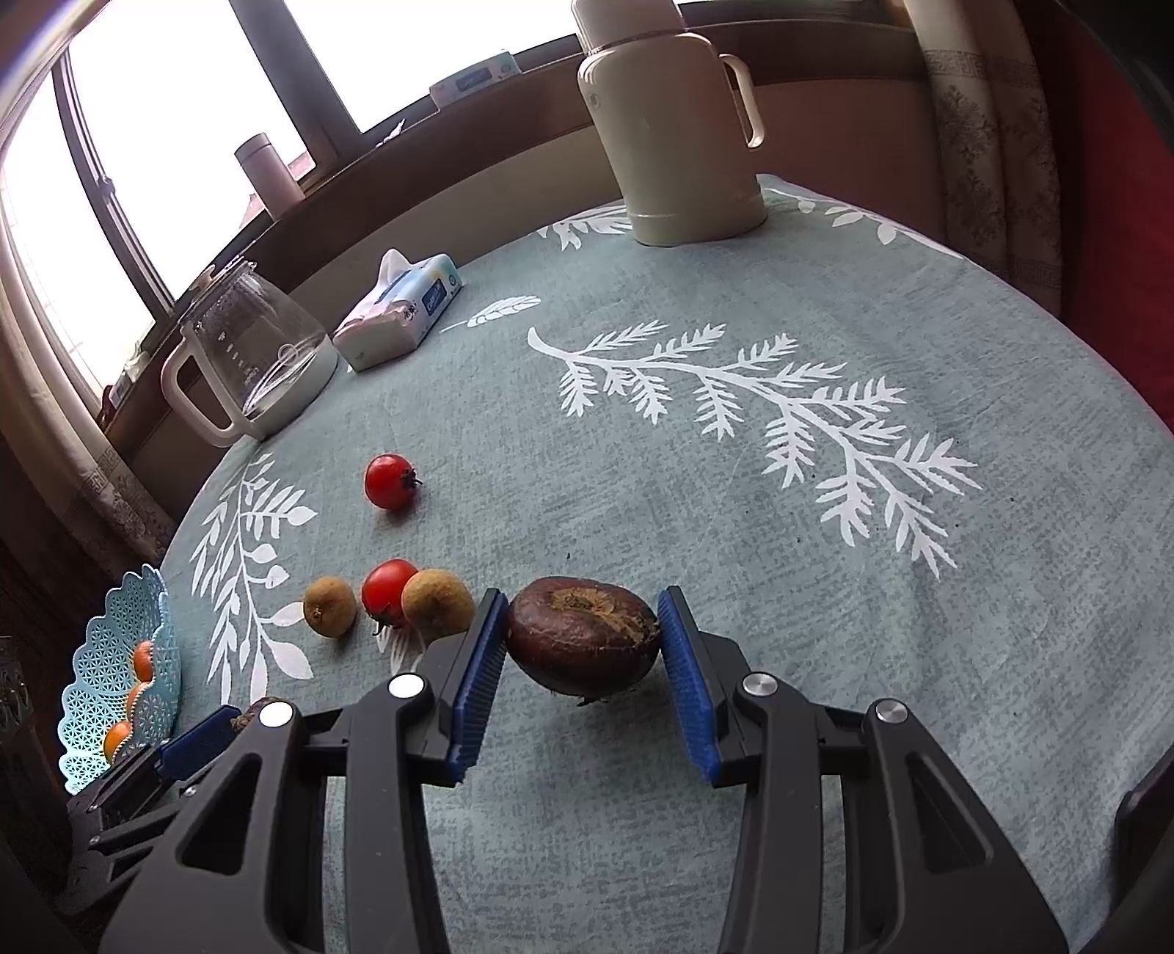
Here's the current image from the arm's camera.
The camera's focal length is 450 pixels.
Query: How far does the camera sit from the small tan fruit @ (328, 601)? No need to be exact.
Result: 0.18m
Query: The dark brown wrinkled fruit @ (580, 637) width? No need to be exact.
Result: 0.04m
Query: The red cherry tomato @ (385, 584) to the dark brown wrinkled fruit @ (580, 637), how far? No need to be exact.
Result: 0.10m
